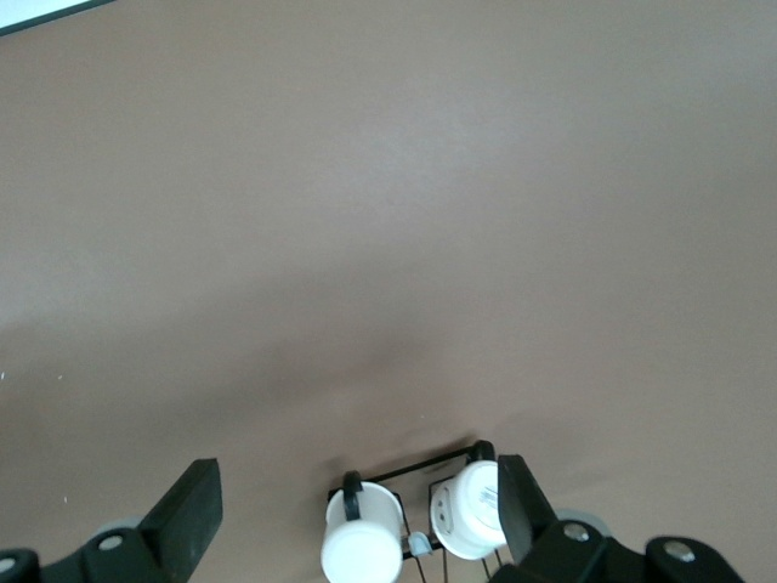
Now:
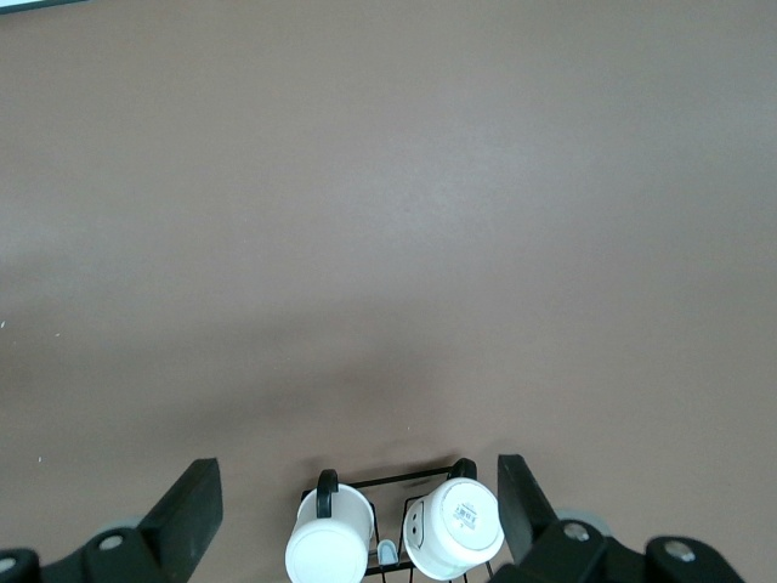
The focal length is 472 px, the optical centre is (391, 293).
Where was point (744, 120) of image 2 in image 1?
[722, 63]
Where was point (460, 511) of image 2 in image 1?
[484, 494]
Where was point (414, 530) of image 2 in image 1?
[442, 516]
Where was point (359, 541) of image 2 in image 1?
[391, 537]
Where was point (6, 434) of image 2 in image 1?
[28, 479]
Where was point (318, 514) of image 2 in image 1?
[348, 516]
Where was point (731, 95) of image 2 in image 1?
[706, 38]
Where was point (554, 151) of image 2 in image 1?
[532, 121]
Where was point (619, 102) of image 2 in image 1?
[593, 62]
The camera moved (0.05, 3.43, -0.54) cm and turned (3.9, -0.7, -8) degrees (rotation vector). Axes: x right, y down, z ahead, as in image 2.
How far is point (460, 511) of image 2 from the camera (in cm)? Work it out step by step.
In image 1: (484, 494)
Lens distortion: small
Without the rotation = (484, 494) rotated by (-3.9, 0.7, 8) degrees = (461, 546)
Disparity in y = 546 − 511 = 35 px
Pixels from centre = 546 − 293 = 253 px
Depth = (focal length × move down − pixels from centre × move ahead) / disparity = (472 × 3.43 − 253 × (-0.54)) / 35 = (1618.96 − (-136.62)) / 35 = 1755.58 / 35 = 50.2 cm
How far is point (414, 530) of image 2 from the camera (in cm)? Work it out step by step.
In image 1: (442, 516)
Lens distortion: small
Without the rotation = (442, 516) rotated by (-3.9, 0.7, 8) degrees = (415, 562)
Disparity in y = 562 − 530 = 32 px
Pixels from centre = 562 − 293 = 269 px
Depth = (focal length × move down − pixels from centre × move ahead) / disparity = (472 × 3.43 − 269 × (-0.54)) / 32 = (1618.96 − (-145.26)) / 32 = 1764.22 / 32 = 55.1 cm
